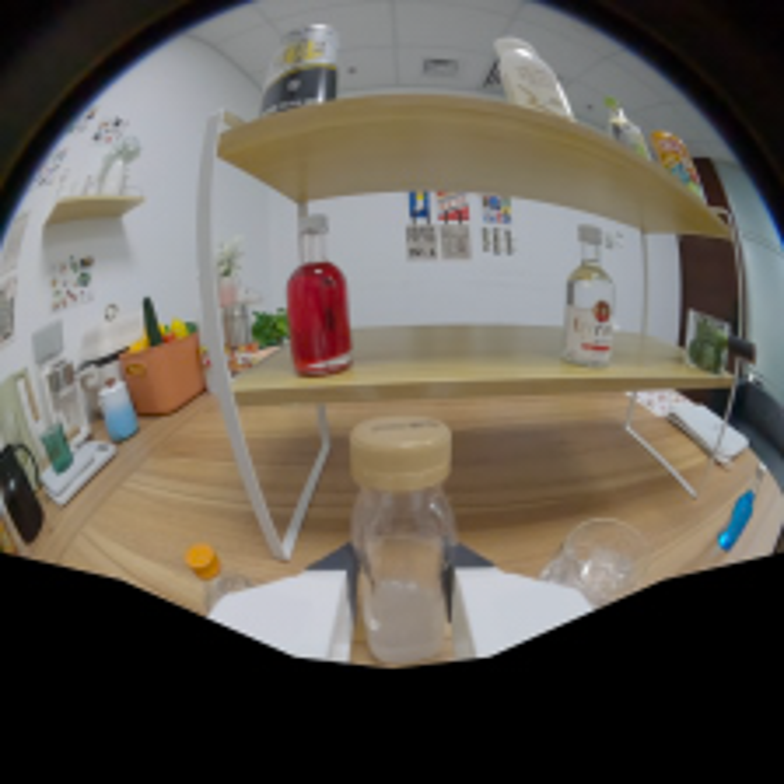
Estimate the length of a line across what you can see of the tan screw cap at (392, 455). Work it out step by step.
Real size ≈ 2.9 cm
Endpoints: (351, 455), (449, 455)
Size in pixels = 449 − 351 = 98 px
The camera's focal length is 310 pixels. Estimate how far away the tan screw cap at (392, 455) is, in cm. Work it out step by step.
Depth = focal length × real size / size in pixels = 310 × 2.9 / 98 = 9.2 cm
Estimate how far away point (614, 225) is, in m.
1.613
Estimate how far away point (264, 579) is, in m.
0.205
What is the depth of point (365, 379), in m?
0.173
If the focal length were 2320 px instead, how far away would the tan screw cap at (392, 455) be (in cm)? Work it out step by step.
Depth = focal length × real size / size in pixels = 2320 × 2.9 / 98 = 68.7 cm
